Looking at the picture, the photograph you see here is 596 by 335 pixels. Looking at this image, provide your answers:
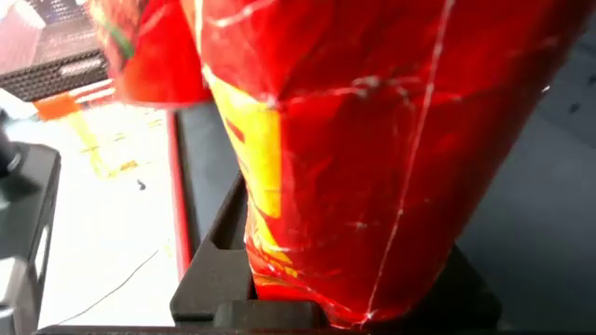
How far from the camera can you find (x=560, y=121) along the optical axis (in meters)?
0.243

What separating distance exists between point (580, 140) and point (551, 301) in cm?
14.6

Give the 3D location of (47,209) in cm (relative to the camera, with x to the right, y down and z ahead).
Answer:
(-30.3, 5.3, 36.7)

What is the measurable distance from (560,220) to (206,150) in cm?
26.2

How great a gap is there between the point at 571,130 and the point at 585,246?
106 millimetres

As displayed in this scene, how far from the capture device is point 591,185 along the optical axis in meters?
0.208

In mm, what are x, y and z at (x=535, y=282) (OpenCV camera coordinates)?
(132, 64, 168)

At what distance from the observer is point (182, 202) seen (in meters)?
0.226

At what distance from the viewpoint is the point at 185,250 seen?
19.6 cm

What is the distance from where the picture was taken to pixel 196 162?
25.6 centimetres

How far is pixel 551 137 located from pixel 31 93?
2.692 ft

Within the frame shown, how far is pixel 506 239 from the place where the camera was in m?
0.187

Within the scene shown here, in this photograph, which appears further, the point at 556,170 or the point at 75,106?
the point at 75,106

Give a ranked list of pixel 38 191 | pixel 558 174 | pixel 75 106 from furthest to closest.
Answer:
pixel 75 106 → pixel 38 191 → pixel 558 174

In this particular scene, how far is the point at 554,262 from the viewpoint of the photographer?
0.174 metres

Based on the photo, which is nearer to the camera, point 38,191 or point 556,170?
point 556,170

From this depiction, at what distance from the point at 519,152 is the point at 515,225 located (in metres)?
0.073

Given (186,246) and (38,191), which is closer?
(186,246)

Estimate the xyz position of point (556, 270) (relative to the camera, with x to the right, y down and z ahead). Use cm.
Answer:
(14.7, 5.9, 17.1)

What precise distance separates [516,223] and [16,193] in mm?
504

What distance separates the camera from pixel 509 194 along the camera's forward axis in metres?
0.210

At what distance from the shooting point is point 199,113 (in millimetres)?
304

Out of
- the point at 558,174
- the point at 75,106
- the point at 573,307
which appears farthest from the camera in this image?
the point at 75,106
